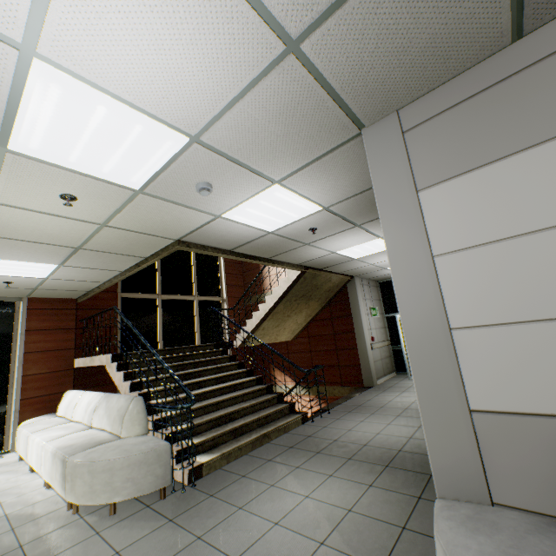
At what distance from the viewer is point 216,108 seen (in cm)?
195

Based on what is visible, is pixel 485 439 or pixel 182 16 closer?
pixel 182 16

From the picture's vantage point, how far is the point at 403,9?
147 cm

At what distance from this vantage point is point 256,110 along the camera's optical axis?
2.01 metres

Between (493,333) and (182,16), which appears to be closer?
(182,16)

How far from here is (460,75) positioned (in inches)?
75.6

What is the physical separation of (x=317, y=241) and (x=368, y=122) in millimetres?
2860

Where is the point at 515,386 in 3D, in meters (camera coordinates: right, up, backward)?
(1.37, -0.62, -1.60)

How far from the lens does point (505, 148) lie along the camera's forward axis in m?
1.73

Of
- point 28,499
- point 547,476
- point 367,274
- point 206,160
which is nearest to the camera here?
point 547,476

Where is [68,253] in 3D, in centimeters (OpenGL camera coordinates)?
(-318, 38, -421)

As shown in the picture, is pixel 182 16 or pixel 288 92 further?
pixel 288 92

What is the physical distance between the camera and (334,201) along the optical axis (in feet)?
11.6

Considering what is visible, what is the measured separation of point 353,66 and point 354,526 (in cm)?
359

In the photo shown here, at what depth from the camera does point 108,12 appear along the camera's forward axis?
1337 mm

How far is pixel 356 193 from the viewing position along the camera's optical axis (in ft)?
11.2

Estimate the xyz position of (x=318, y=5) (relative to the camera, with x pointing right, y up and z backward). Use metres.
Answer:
(0.20, 1.38, -1.41)

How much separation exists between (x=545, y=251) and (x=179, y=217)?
3.41 m

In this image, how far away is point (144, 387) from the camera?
5027 mm

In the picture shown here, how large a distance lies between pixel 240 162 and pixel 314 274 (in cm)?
495

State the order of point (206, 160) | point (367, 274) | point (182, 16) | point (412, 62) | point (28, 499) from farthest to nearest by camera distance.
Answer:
point (367, 274), point (28, 499), point (206, 160), point (412, 62), point (182, 16)

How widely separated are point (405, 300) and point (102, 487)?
12.1 feet

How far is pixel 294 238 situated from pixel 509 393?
3.55 m
